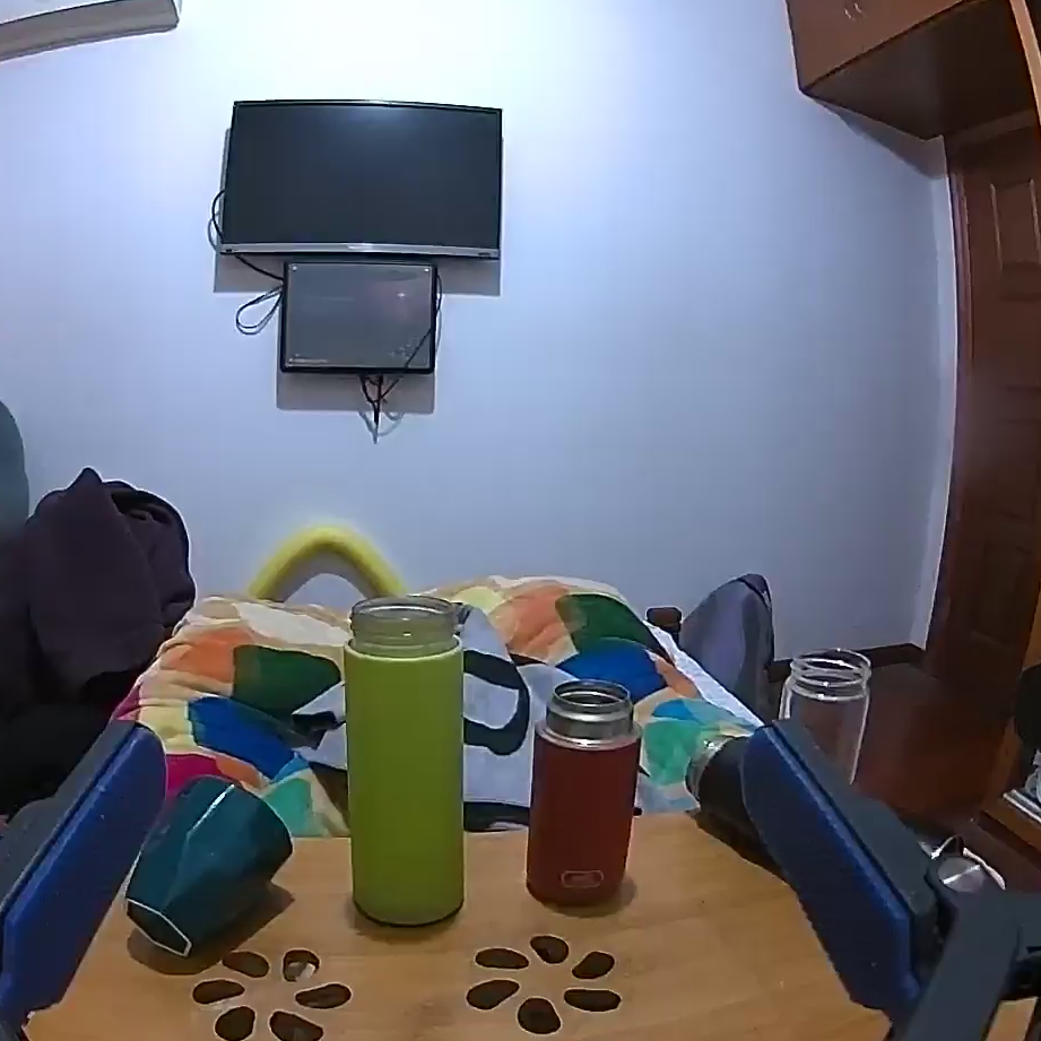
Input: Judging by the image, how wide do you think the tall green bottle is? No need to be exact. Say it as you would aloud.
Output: Two inches
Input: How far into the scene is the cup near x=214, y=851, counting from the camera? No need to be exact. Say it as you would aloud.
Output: Twelve inches
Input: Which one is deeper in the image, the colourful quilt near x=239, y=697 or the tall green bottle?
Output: The colourful quilt
